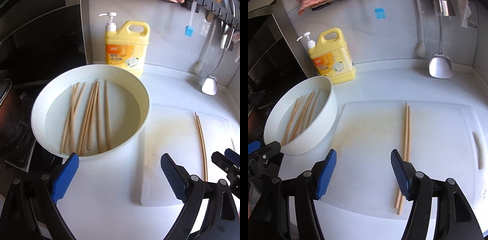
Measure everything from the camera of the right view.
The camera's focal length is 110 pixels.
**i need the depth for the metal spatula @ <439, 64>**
Estimated at 0.297 m.

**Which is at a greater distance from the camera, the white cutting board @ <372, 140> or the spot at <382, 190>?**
That's the white cutting board @ <372, 140>.

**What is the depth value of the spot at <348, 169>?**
About 0.212 m from the camera.

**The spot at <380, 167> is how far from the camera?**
I'd say 0.202 m.

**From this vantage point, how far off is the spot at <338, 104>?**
0.352 m or so.

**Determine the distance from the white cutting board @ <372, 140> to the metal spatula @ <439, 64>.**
Around 0.336 m, point to point.

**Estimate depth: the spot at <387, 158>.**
Depth: 0.210 m.

